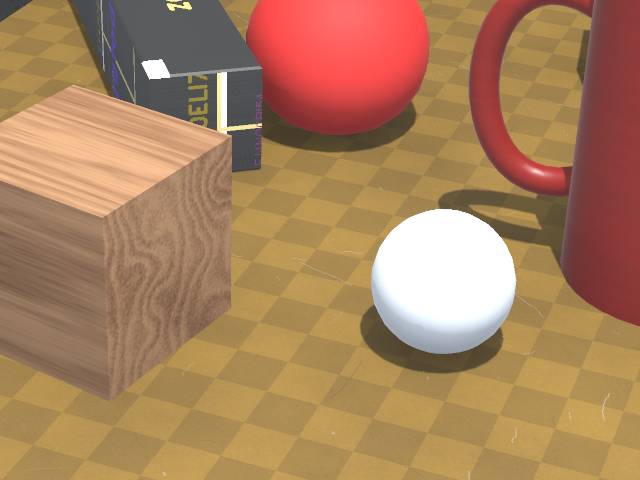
1. Let me know the depth of the ball at (x=443, y=281). In cm, please.
Approximately 45 cm
2. Checking: how far is pixel (x=193, y=81) from my camera right now (cm)?
Approximately 55 cm
3. How far away does the block at (x=109, y=237) sit from the point where this was shot (cm)?
Approximately 42 cm
